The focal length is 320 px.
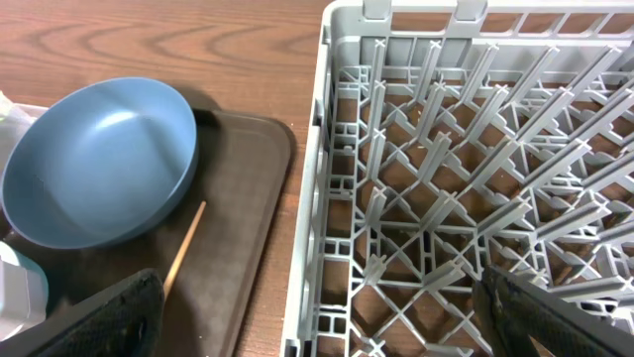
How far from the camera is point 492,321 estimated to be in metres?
0.082

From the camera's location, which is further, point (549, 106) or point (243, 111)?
point (243, 111)

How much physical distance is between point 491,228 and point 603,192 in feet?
0.440

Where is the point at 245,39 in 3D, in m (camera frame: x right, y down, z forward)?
(-0.098, -0.197, 0.458)

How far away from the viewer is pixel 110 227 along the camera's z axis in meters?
0.340

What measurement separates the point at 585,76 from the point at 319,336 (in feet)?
1.215

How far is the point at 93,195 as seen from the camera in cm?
35.9

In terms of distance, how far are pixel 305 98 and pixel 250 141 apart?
89 mm

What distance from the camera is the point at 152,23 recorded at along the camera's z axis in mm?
487

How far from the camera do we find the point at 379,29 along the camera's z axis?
35.4 centimetres

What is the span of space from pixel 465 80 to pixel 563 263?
0.218m

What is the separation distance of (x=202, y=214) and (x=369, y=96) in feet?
0.760

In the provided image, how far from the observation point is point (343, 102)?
387 millimetres

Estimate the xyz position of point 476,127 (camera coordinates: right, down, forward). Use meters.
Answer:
(0.169, -0.051, 0.332)

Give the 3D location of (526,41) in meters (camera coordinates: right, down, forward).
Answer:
(0.231, -0.148, 0.346)

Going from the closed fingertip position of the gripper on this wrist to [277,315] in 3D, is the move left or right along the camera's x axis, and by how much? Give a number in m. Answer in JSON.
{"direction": "left", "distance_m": 0.033}

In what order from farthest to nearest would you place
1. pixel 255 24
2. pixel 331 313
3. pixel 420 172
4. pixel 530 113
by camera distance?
pixel 255 24
pixel 530 113
pixel 420 172
pixel 331 313

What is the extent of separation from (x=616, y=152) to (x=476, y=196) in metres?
0.159

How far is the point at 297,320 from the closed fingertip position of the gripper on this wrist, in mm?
119

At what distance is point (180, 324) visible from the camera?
0.294 metres

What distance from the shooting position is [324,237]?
307 mm

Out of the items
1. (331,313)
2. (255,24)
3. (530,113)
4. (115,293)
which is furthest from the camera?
(255,24)

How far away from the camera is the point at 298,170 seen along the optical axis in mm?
358

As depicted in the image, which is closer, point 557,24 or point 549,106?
point 549,106

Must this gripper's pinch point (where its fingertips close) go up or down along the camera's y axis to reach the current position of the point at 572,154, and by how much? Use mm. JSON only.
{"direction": "up", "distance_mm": 54}

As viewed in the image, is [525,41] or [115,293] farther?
[525,41]

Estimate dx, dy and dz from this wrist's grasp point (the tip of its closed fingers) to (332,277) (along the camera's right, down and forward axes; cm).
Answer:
(1.7, 5.9, 20.6)
